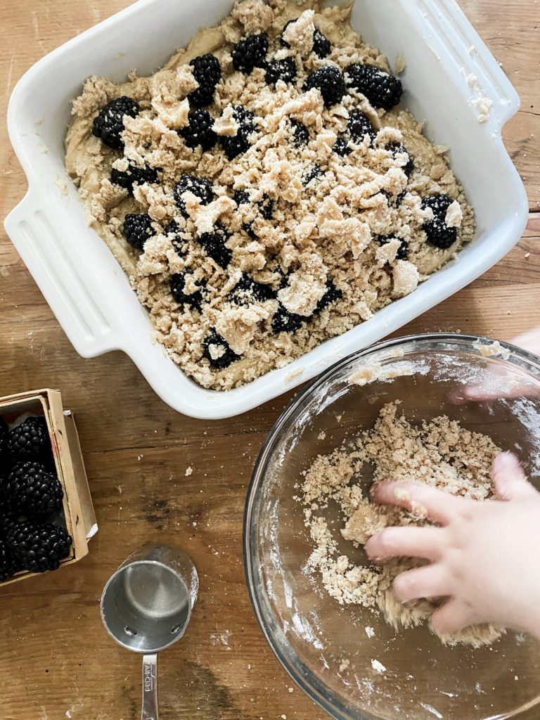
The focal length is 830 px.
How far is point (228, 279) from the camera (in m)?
0.424
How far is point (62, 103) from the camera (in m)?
0.427
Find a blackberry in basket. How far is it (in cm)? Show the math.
Position in the image: (39, 545)
Edge pixels: (5, 542), (68, 548)
Span in pixels = sqrt((68 - 5)^2 + (548 - 542)^2) = 63 px
Real span: about 3.2 cm
Distance from the camera = focal length * real span / span in pixels = 830 * 3.2 / 63 = 42.2 cm
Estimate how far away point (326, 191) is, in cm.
41.9
